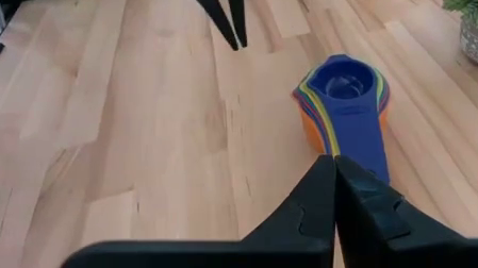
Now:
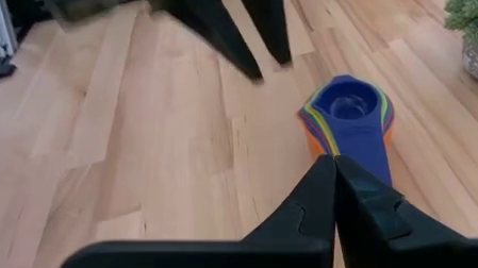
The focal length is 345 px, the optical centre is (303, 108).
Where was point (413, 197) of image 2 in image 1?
[410, 182]
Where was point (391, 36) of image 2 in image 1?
[387, 18]
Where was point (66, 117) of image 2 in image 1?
[57, 97]
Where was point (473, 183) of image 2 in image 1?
[467, 164]
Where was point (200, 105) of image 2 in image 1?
[194, 86]
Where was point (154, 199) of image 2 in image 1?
[147, 179]
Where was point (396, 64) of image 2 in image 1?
[393, 46]
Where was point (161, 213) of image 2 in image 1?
[154, 192]
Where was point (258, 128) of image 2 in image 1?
[252, 108]
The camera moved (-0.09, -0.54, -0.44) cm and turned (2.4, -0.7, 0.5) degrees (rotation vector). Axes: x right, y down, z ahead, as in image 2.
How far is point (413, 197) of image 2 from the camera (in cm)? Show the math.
Same point in image 1: (410, 182)
Lens distortion: small
Without the rotation = (410, 182) rotated by (-2.4, 0.7, -0.5) degrees = (416, 197)
Disparity in x = 416 - 413 = 3 px, too small to triangulate
Depth ≈ 30.7 cm
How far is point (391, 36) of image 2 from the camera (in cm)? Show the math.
Same point in image 1: (387, 18)
Lens distortion: small
Without the rotation = (387, 18) rotated by (-2.4, 0.7, -0.5) degrees = (390, 32)
Disparity in y = 32 - 36 = -4 px, too small to triangulate
Depth ≈ 49.0 cm
